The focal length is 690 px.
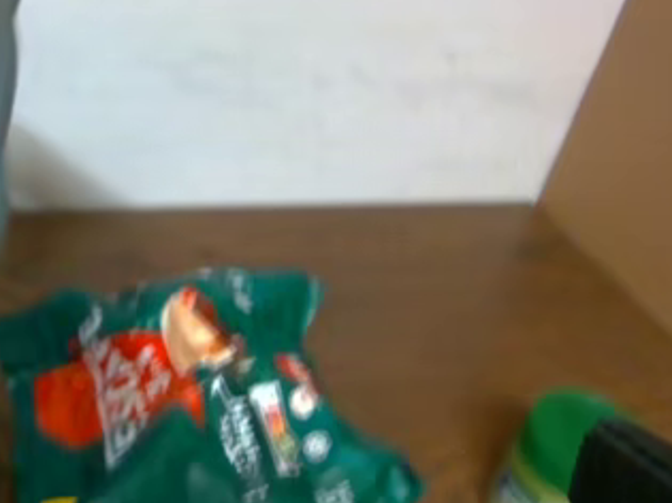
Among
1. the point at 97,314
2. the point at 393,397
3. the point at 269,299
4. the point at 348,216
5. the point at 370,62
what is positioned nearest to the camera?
the point at 97,314

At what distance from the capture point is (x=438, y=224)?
0.739m

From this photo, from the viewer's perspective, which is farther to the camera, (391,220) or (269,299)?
(391,220)

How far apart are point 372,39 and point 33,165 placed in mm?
327

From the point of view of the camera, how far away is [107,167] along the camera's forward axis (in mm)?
615

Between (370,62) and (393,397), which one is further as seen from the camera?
(370,62)

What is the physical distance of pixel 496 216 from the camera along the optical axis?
0.776 m

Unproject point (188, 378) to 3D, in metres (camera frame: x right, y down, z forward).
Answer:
(-0.078, 0.067, 0.361)

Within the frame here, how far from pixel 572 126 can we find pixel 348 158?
0.783 ft

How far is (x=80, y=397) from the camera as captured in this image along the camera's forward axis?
39.8 cm

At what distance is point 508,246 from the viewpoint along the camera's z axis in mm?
731

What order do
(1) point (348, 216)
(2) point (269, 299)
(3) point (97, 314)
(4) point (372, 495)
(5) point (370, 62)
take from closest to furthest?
(4) point (372, 495)
(3) point (97, 314)
(2) point (269, 299)
(5) point (370, 62)
(1) point (348, 216)

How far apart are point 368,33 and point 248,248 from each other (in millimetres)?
220

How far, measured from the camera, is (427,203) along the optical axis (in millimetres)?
772

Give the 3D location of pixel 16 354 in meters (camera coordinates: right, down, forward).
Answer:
(-0.206, 0.068, 0.420)

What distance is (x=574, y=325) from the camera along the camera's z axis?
645mm

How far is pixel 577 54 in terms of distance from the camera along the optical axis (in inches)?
28.48

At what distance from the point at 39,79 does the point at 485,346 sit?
1.406 feet

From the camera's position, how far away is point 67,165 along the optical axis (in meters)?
0.599

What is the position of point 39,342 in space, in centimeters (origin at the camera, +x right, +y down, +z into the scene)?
(-19.3, 6.0, 42.8)

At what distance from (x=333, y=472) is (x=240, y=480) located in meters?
0.052

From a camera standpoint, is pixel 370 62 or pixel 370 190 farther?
pixel 370 190

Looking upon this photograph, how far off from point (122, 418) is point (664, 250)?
0.509m
